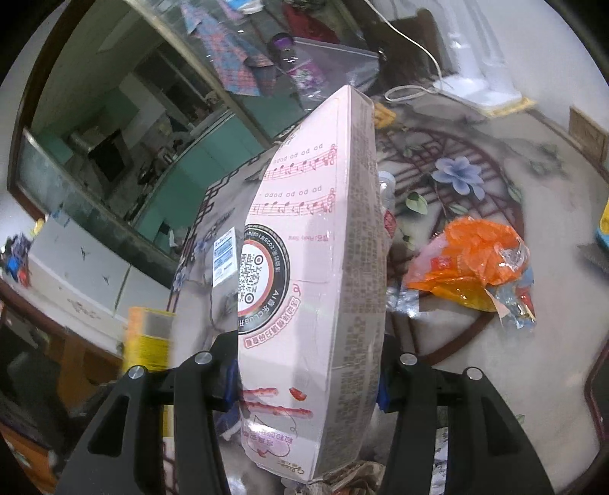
> what is distance of the pink box at x=316, y=267 to the camera
Roughly is fine.
76 millimeters.
> Please determine how far apart the pink box at x=316, y=267 and the spot at x=391, y=107 are. Roughly is fine.
538 millimeters.
> How far does the camera sit from the spot at x=389, y=296? Roughly is fine.
228 millimeters.
> How much distance separates the camera from the spot at x=234, y=291? Roughly is fine.
343 millimeters.
> For my depth test, please say which of the spot at x=323, y=278 and the spot at x=467, y=274 is the farther object.
The spot at x=467, y=274.
> Please give distance of the spot at x=289, y=246 from the spot at x=389, y=296. Roughly is fine.
177 millimeters.
